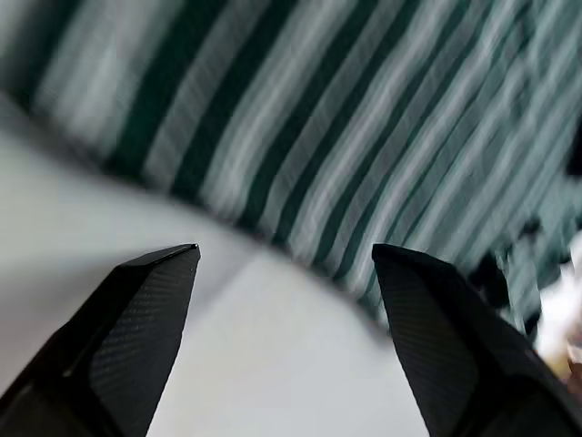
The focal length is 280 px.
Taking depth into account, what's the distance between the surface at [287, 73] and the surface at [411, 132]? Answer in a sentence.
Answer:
As the crow flies, the surface at [287, 73] to the surface at [411, 132] is 7.3 centimeters.
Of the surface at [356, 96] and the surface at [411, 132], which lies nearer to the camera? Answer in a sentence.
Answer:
Depth-wise, of the surface at [356, 96] and the surface at [411, 132], the nearer is the surface at [356, 96].
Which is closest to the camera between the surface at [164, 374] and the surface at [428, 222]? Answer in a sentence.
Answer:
Measured from the camera, the closer of the surface at [164, 374] and the surface at [428, 222] is the surface at [164, 374].
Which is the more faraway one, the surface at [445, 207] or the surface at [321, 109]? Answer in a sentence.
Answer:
Of the surface at [445, 207] and the surface at [321, 109], the one sitting further away is the surface at [445, 207].
